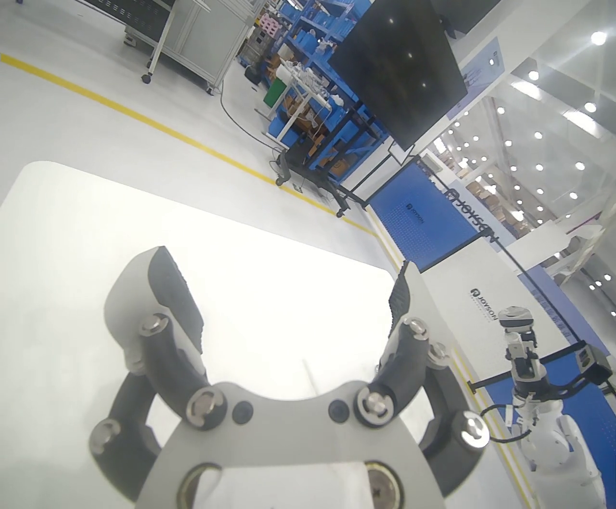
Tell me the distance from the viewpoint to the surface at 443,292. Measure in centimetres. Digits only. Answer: 292.3
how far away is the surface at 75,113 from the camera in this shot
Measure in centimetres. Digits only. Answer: 113.8
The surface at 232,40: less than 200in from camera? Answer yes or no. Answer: yes
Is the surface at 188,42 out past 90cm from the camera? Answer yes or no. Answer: yes
